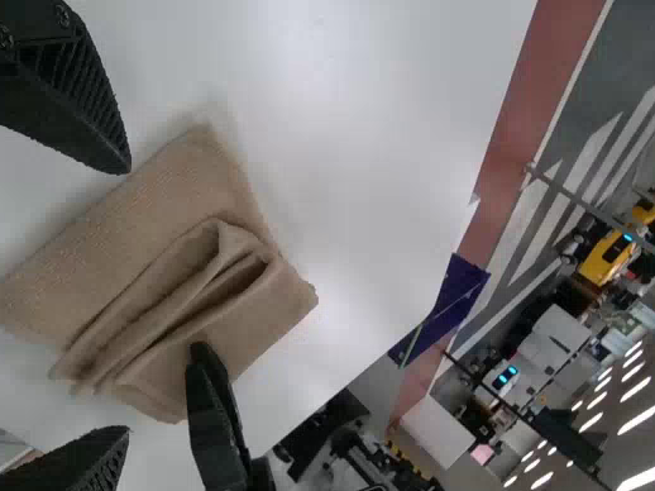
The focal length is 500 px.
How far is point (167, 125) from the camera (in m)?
0.293
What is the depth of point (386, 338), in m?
0.881
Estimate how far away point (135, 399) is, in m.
0.413
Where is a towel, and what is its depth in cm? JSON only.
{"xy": [127, 279], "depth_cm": 34.2}
